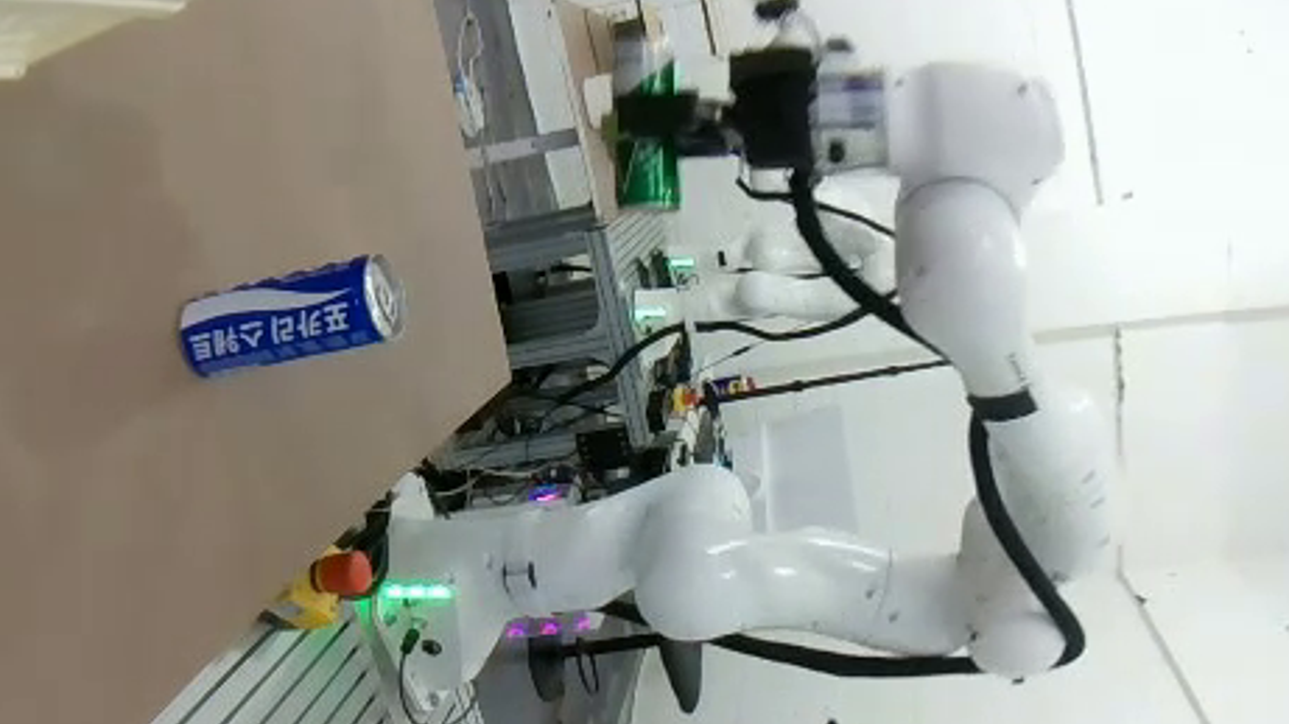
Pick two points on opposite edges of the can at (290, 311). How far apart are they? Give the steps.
Real span ≈ 4.8 cm
Edges: (284, 277), (300, 357)
Span in pixels = √((300 - 284)² + (357 - 277)²) = 82 px
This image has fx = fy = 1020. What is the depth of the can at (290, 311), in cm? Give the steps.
Distance from the camera = focal length · real span / span in pixels = 1020 · 4.8 / 82 = 59.7 cm
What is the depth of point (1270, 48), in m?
3.027
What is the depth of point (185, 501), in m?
0.575
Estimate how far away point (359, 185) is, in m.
0.839
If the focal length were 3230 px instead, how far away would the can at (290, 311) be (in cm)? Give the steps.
Distance from the camera = focal length · real span / span in pixels = 3230 · 4.8 / 82 = 189.1 cm
